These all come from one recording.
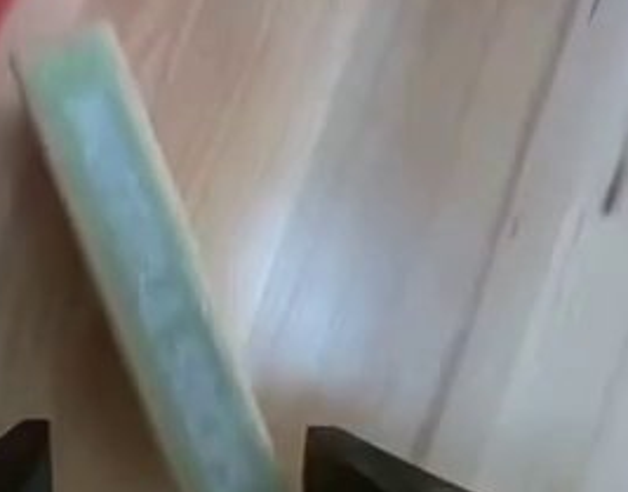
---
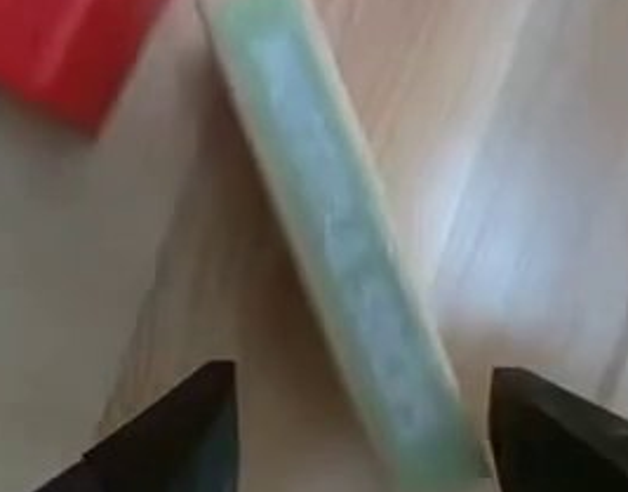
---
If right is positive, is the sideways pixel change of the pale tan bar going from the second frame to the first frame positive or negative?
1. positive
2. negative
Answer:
2
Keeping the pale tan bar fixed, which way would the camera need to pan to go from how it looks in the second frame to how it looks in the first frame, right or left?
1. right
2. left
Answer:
1
